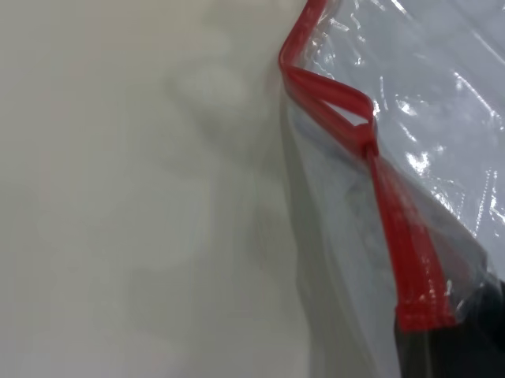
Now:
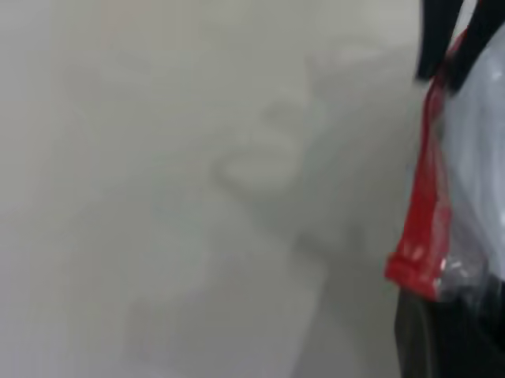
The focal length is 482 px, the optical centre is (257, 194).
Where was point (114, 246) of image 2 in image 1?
[84, 176]
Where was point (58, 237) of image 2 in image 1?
[26, 174]
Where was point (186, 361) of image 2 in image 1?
[170, 274]
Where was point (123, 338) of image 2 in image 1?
[105, 261]
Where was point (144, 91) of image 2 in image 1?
[94, 17]
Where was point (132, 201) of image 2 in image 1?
[96, 130]
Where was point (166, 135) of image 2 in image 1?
[122, 58]
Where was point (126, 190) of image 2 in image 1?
[89, 120]
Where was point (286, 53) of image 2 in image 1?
out of view
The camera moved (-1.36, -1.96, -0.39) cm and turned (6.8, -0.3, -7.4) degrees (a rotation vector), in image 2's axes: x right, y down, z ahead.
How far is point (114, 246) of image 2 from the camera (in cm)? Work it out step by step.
Match in image 1: (84, 176)
Lens distortion: small
Corrected for the turn = (84, 176) rotated by (-6.8, 0.3, 7.4) degrees = (87, 211)
Disparity in y = 211 - 246 = -35 px
Pixels from centre = 211 - 194 = 17 px
Depth = (focal length × move down - pixels from centre × move ahead) / disparity = (482 × (-1.96) - 17 × (-0.39)) / (-35) = (-944.72 - (-6.63)) / (-35) = -938.09 / (-35) = 26.8 cm
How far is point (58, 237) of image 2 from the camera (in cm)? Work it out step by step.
Match in image 1: (26, 174)
Lens distortion: small
Corrected for the turn = (26, 174) rotated by (-6.8, 0.3, 7.4) degrees = (30, 202)
Disparity in y = 202 - 237 = -35 px
Pixels from centre = 202 - 194 = 8 px
Depth = (focal length × move down - pixels from centre × move ahead) / disparity = (482 × (-1.96) - 8 × (-0.39)) / (-35) = (-944.72 - (-3.12)) / (-35) = -941.6 / (-35) = 26.9 cm
